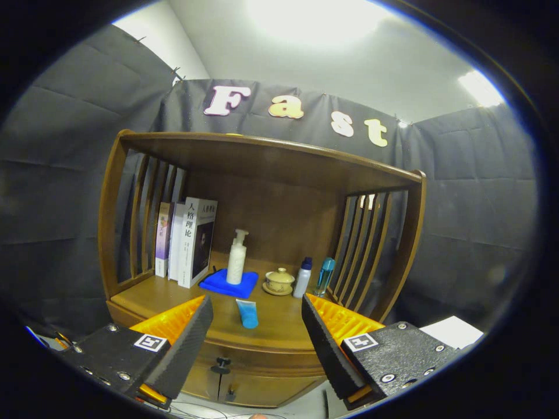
| range to the small lidded cup at (279, 280) (centimeters) | 47 |
| camera range to the spot at (206, 113) (centimeters) | 105 |
| distance camera to the light blue tube at (247, 313) (centimeters) | 33 |
| the folded blue cloth at (225, 288) observed depth (centimeters) | 44 |
| 3D dist the light blue tube at (247, 313) to the countertop at (152, 294) (centimeters) | 23 |
| distance from the spot at (187, 87) to the small lidded cup at (279, 280) (centimeters) | 149 |
| depth to the white pump bottle at (236, 258) (centimeters) | 48 |
